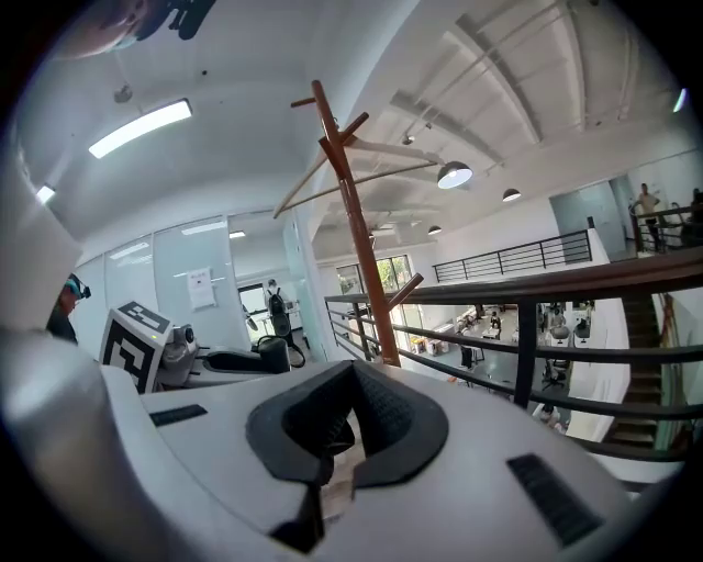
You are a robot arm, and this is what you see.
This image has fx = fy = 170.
farther of the spot at pixel (240, 306) and the spot at pixel (477, 175) = The spot at pixel (477, 175)
the spot at pixel (304, 282) distance from lens = 2.3 metres
depth of the spot at pixel (392, 267) = 6.4 metres
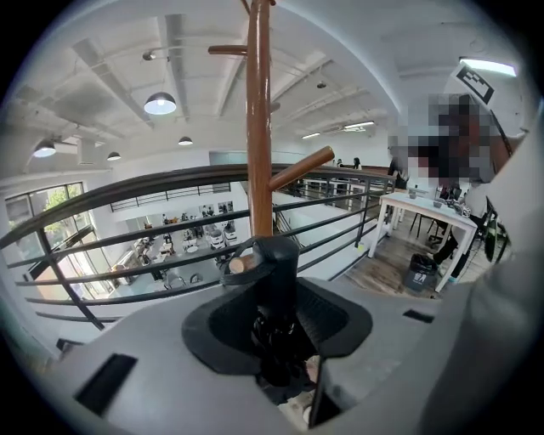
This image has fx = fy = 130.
farther of the spot at pixel (322, 266) and the spot at pixel (263, 116) = The spot at pixel (322, 266)
the spot at pixel (299, 121) distance from lens = 5.1 metres
depth of the spot at pixel (352, 242) = 1.3 metres
